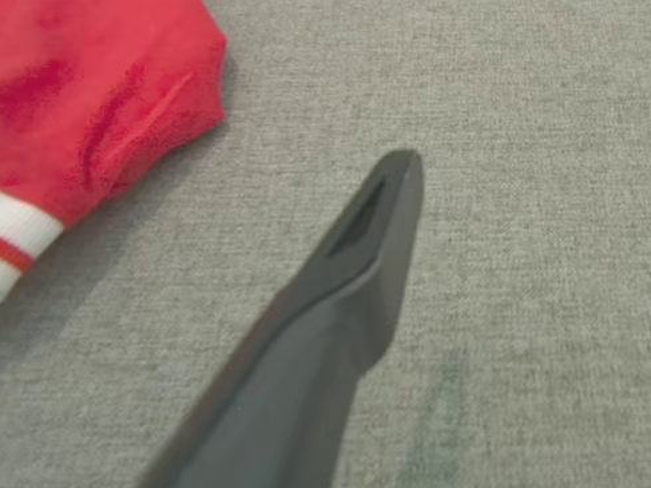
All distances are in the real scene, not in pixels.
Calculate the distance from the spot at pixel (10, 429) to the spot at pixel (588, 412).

About 11.5cm

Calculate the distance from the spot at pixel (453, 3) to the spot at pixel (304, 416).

About 17.4cm

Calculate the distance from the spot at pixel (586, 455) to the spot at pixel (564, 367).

About 1.8cm

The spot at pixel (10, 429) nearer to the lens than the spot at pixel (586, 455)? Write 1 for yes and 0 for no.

0

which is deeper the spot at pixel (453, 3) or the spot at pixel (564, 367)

The spot at pixel (453, 3)

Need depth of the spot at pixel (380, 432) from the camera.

About 13.7cm

